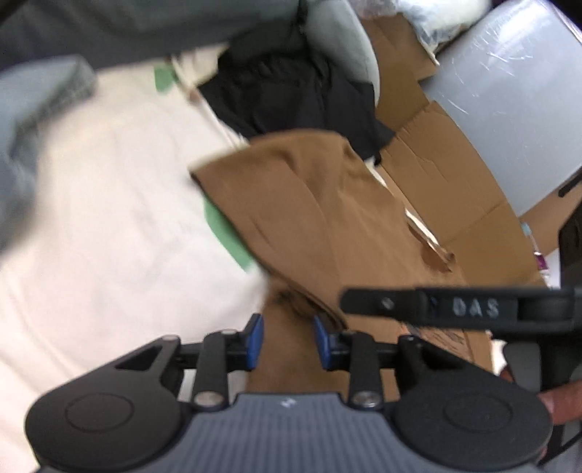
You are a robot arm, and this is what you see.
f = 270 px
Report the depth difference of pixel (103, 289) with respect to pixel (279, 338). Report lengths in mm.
-57 mm
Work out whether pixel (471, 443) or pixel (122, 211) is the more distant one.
Pixel (122, 211)
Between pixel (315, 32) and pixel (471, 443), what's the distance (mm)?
451 mm
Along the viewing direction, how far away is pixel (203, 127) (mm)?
255 mm
